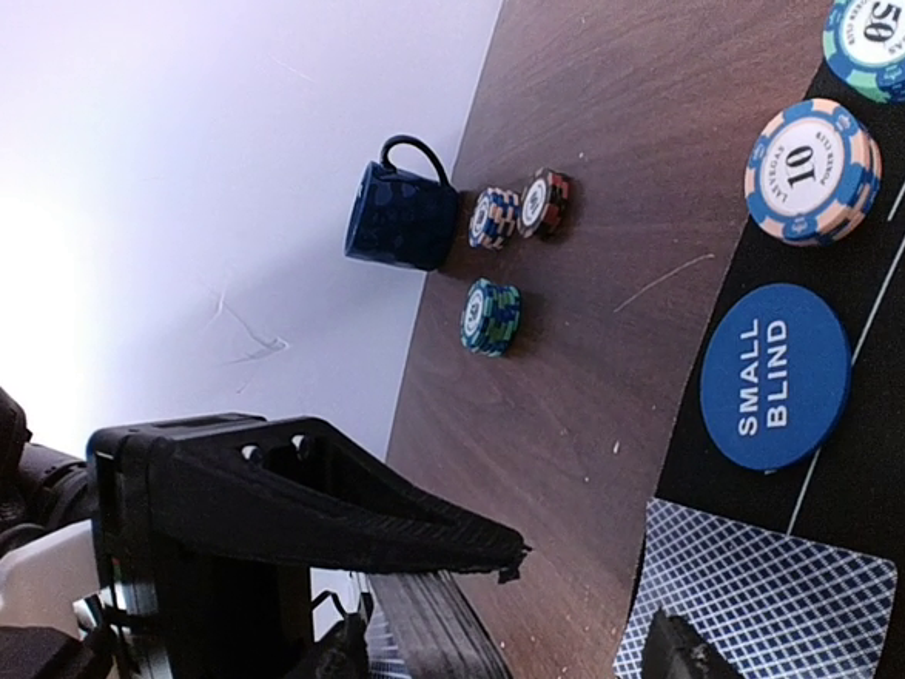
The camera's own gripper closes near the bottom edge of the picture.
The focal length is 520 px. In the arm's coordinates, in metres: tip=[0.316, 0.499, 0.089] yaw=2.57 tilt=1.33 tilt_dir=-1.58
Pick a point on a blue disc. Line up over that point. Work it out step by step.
Blue disc: at (776, 366)
Going straight down, the gripper lands at: (737, 628)
Offset right in the picture ≈ 0.033 m
Offset up in the picture ≈ 0.060 m
Picture right, in the arm's axes = (cos(yaw), sin(yaw)) = (cos(2.57), sin(2.57)) = (-0.841, 0.541)
Picture up, in the arm's axes = (-sin(yaw), cos(yaw)) = (-0.541, -0.841)
Move = offset right × picture right + offset up × picture up = 0.033 × (-0.841, 0.541) + 0.060 × (-0.541, -0.841) = (-0.060, -0.033) m
New position = tip + move = (0.316, 0.499) + (-0.060, -0.033) = (0.256, 0.466) m
Distance to move = √((-0.060)² + (-0.033)²) = 0.068 m
Lined up before moving (within 0.02 m)? 0.068 ≥ 0.02, so no
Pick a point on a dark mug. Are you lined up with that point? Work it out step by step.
Dark mug: at (403, 222)
Going straight down, the gripper lands at: (737, 628)
Offset right in the picture ≈ -0.207 m
Offset up in the picture ≈ 0.324 m
Picture right, in the arm's axes = (cos(yaw), sin(yaw)) = (cos(2.57), sin(2.57)) = (-0.841, 0.541)
Picture up, in the arm's axes = (-sin(yaw), cos(yaw)) = (-0.541, -0.841)
Move = offset right × picture right + offset up × picture up = -0.207 × (-0.841, 0.541) + 0.324 × (-0.541, -0.841) = (-0.001, -0.384) m
New position = tip + move = (0.316, 0.499) + (-0.001, -0.384) = (0.315, 0.115) m
Distance to move = √((-0.001)² + (-0.384)²) = 0.384 m
Lined up (within 0.02 m)? 0.384 ≥ 0.02, so no
